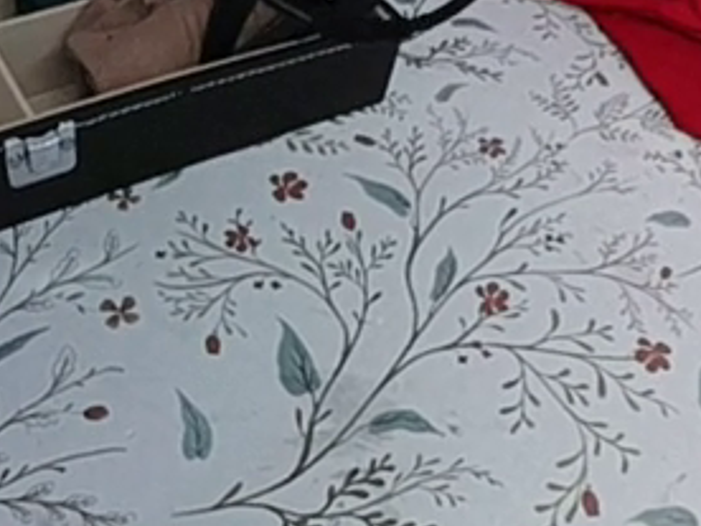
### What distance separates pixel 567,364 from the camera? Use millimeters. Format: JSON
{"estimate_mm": 334}

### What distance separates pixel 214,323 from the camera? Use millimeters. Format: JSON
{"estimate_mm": 311}

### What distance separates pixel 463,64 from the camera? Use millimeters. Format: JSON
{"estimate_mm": 437}

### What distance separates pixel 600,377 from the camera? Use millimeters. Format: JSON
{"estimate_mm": 334}

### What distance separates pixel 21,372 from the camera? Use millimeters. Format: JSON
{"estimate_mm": 280}

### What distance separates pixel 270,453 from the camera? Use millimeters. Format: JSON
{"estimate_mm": 284}

